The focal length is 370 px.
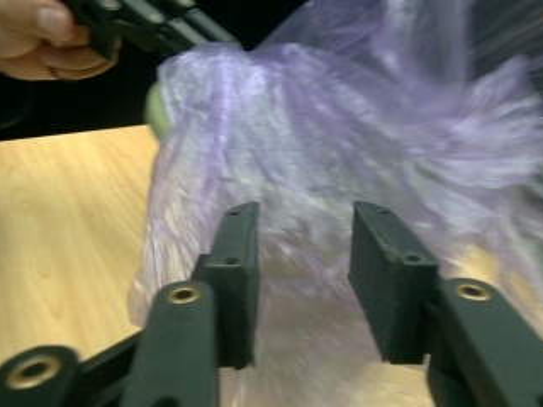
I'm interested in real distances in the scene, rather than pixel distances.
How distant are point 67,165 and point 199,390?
501 mm

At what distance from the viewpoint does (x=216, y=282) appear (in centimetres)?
7.4

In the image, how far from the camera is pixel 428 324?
75 millimetres

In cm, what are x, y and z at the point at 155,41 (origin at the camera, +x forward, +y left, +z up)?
(20.6, 6.5, 9.0)

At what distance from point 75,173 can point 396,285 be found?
47.7cm

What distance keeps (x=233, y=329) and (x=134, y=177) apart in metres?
0.441

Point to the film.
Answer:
(357,170)

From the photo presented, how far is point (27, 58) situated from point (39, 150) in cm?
29.3

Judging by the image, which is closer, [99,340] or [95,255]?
[99,340]

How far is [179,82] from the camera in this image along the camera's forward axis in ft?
0.695

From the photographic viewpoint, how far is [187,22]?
213 mm

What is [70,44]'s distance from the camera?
0.232 meters

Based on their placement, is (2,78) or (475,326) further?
(2,78)

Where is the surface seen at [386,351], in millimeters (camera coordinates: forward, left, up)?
(80, -25, -32)

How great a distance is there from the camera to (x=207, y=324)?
0.061 meters

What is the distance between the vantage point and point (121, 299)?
32.3 cm

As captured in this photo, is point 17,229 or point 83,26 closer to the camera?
point 83,26

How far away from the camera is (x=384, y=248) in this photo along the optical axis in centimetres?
8.2
